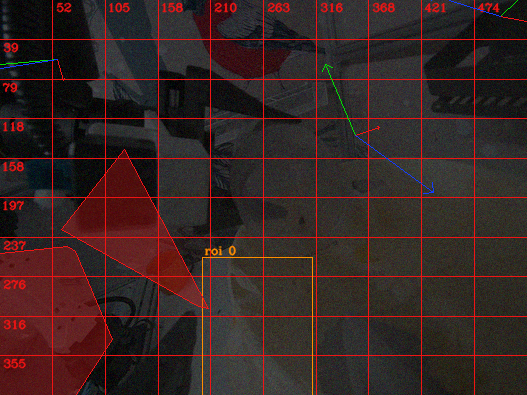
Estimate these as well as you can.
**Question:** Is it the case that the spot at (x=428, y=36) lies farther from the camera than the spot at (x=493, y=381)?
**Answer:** yes

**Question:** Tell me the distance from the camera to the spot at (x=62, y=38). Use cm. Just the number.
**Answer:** 13.8

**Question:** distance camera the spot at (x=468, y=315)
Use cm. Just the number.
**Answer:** 26.3

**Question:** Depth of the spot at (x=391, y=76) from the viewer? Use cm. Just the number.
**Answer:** 52.9

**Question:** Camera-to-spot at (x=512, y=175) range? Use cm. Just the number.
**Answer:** 18.3

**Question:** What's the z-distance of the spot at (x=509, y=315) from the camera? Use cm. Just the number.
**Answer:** 18.4

